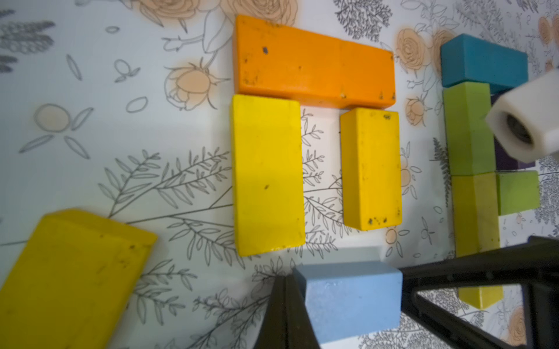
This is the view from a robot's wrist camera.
A grasp on the short yellow block located at column 372, row 169 requires a jaw opening of about 0.032 metres.
